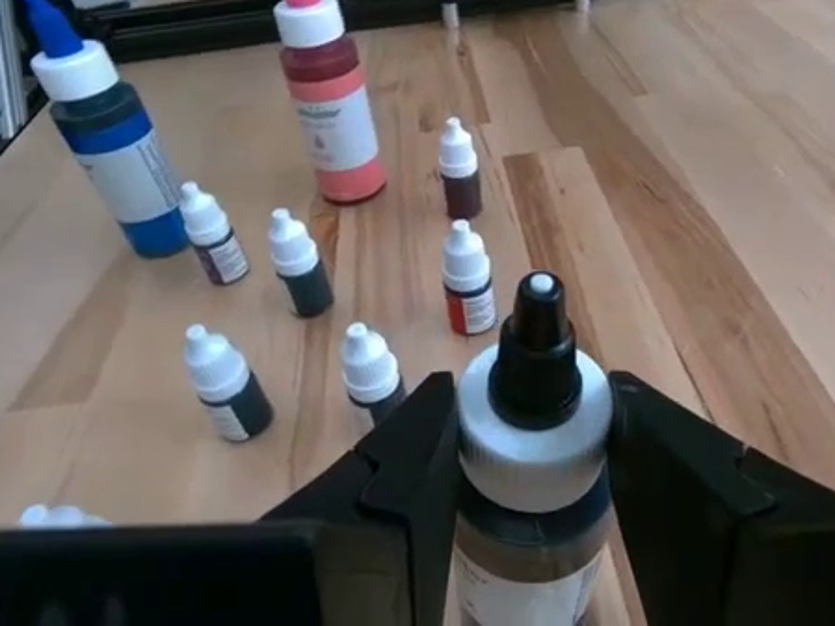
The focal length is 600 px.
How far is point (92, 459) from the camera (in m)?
0.214
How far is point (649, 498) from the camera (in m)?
0.079
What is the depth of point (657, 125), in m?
0.342
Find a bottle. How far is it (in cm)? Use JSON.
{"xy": [99, 114], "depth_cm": 24.4}
